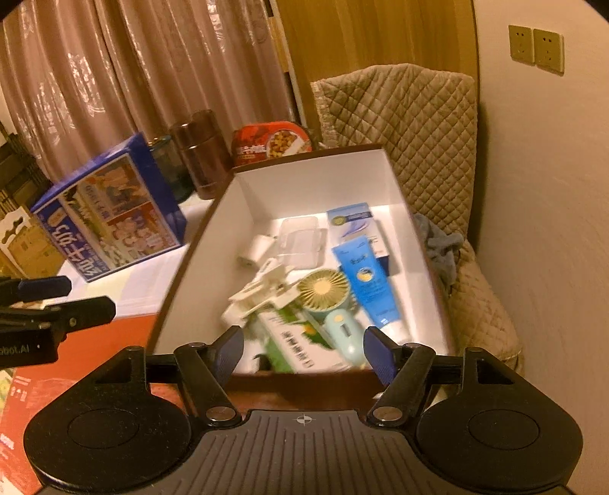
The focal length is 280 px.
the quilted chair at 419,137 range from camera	61 cm
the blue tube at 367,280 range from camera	32 cm
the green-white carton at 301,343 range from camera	28 cm
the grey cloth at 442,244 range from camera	67 cm
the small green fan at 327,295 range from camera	32 cm
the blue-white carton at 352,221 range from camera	39 cm
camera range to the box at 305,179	44 cm
